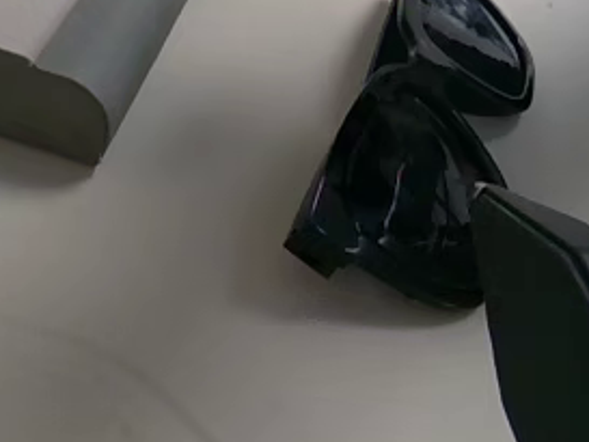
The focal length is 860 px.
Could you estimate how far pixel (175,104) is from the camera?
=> About 9.5 inches
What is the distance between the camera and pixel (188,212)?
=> About 8.5 inches
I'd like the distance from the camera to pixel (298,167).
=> About 9.3 inches
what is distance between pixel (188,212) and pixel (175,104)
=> About 1.6 inches
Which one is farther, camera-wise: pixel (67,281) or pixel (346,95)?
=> Pixel (346,95)
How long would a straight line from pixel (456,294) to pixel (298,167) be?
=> About 2.2 inches
